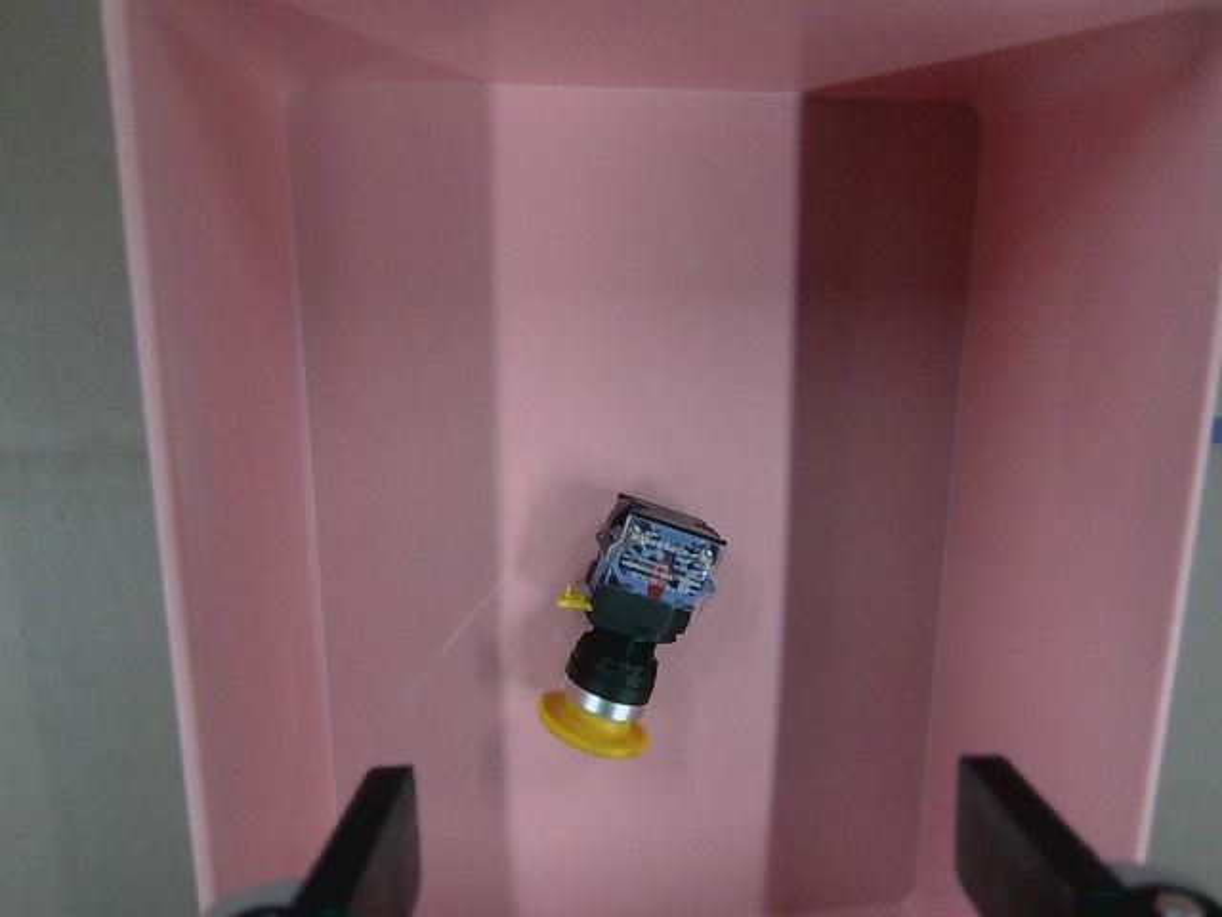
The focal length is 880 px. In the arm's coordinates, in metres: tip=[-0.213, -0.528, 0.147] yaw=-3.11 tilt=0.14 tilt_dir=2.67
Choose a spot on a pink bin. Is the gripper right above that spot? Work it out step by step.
Pink bin: at (231, 480)
Where the gripper would land: (609, 589)
Gap right in the image: about -0.098 m
Gap up in the image: about 0.044 m
Image right, in the arm's axes = (cos(yaw), sin(yaw)) = (cos(-3.11), sin(-3.11)) = (-1.000, -0.032)
Image up, in the arm's axes = (-sin(yaw), cos(yaw)) = (0.032, -1.000)
Move = gap right * image right + gap up * image up = -0.098 * (-1.000, -0.032) + 0.044 * (0.032, -1.000) = (0.099, -0.041) m
Target = tip + move = (-0.213, -0.528) + (0.099, -0.041) = (-0.114, -0.569) m
Length of the move = sqrt(0.099^2 + (-0.041)^2) = 0.107 m
Lined up (within 0.02 m)? 0.107 >= 0.02, so no
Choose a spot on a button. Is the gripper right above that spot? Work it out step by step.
Button: at (634, 619)
Where the gripper would land: (609, 589)
Gap right in the image: about 0.008 m
Gap up in the image: about -0.010 m
Image right, in the arm's axes = (cos(yaw), sin(yaw)) = (cos(-3.11), sin(-3.11)) = (-1.000, -0.032)
Image up, in the arm's axes = (-sin(yaw), cos(yaw)) = (0.032, -1.000)
Move = gap right * image right + gap up * image up = 0.008 * (-1.000, -0.032) + (-0.010) * (0.032, -1.000) = (-0.008, 0.010) m
Target = tip + move = (-0.213, -0.528) + (-0.008, 0.010) = (-0.221, -0.518) m
Length of the move = sqrt((-0.008)^2 + 0.010^2) = 0.013 m
Lined up (within 0.02 m)? 0.013 < 0.02, so yes
